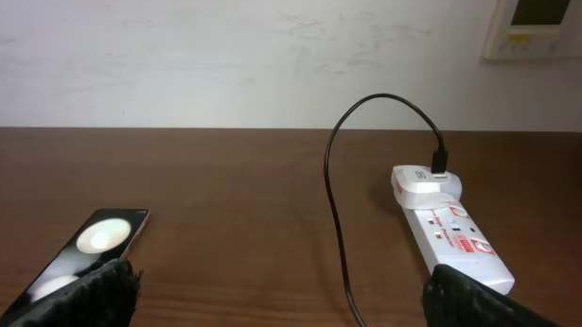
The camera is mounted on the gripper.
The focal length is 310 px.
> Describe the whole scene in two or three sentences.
A dark brown wooden surface stands in front of a pale wall. On the right, a black cable arches up from a white adapter on a white power strip with red markings, while a flat black object with pale round shapes lies on the left. Dark gripper fingers show at the lower left and lower right edges, and part of a white device with a dark screen is on the wall at the upper right.
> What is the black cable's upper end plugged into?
It is plugged into the white adapter on top of the power strip.
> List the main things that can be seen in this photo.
Brown table, white power strip, white adapter, black cable, flat black object with pale circles, wall device, gripper fingers
> What's the camera's distance to the socket seen at (453, 231) (cm)? Roughly is fine.
Looks like 32 cm.
